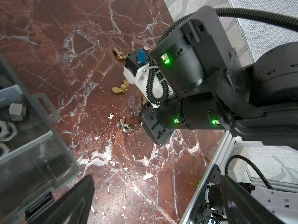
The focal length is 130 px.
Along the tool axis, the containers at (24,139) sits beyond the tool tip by 3.6 in.
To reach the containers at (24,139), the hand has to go left.
